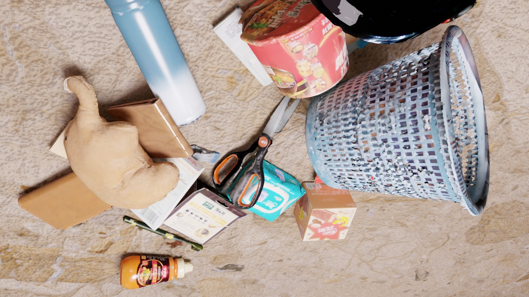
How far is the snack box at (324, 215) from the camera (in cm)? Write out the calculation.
Edges: (293, 212), (355, 212)
Actual size across the line of sight ≈ 12.7 cm
Size in pixels = 355 - 293 = 62 px
Focal length ≈ 380 px
Depth = focal length * actual size / size in pixels = 380 * 12.7 / 62 = 77.8 cm
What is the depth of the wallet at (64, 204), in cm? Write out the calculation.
Edges: (18, 199), (111, 207)
Actual size across the line of sight ≈ 16.3 cm
Size in pixels = sqrt((111 - 18)^2 + (207 - 199)^2) = 93 px
Depth = focal length * actual size / size in pixels = 380 * 16.3 / 93 = 66.6 cm
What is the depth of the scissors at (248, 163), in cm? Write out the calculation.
Edges: (285, 96), (238, 207)
Actual size across the line of sight ≈ 20.9 cm
Size in pixels = sqrt((285 - 238)^2 + (207 - 96)^2) = 121 px
Depth = focal length * actual size / size in pixels = 380 * 20.9 / 121 = 65.6 cm
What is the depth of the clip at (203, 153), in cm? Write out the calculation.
Edges: (190, 145), (219, 155)
Actual size across the line of sight ≈ 5.5 cm
Size in pixels = sqrt((219 - 190)^2 + (155 - 145)^2) = 31 px
Depth = focal length * actual size / size in pixels = 380 * 5.5 / 31 = 67.4 cm
